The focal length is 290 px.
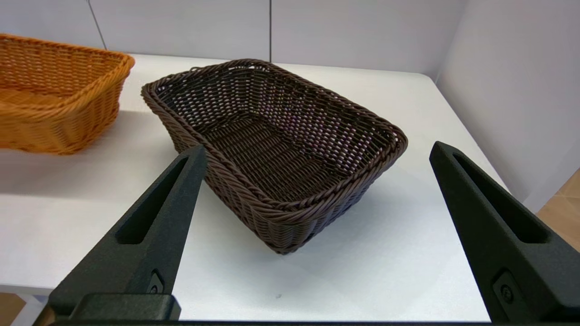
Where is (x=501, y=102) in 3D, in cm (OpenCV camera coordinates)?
(34.7, -10.4, 47.8)

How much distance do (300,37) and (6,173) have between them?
21.62 inches

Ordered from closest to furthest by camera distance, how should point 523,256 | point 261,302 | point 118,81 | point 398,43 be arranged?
point 523,256 < point 261,302 < point 118,81 < point 398,43

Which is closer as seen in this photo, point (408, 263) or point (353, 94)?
point (408, 263)

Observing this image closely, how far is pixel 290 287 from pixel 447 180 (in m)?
0.189

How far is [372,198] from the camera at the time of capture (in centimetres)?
34.8

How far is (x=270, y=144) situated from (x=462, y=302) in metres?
0.282

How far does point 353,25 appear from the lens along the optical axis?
0.616m

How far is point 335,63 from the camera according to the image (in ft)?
2.211

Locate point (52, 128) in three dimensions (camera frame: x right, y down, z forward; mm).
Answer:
(-264, -41, 322)

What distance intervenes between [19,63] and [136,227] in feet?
1.818

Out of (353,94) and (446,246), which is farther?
(353,94)

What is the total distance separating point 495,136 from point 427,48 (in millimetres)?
261

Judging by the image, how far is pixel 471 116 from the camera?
553mm

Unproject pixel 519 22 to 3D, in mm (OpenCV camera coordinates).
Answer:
(355, -221, 451)

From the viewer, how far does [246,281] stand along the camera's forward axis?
261 millimetres

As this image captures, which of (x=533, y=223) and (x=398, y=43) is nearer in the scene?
(x=533, y=223)

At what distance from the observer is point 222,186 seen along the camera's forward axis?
0.980 ft

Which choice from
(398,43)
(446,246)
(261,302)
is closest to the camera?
(261,302)

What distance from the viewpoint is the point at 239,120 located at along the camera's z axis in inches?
18.09

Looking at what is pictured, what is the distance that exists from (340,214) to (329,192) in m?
0.093

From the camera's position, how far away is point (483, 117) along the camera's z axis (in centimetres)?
52.1

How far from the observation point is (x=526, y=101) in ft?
1.406
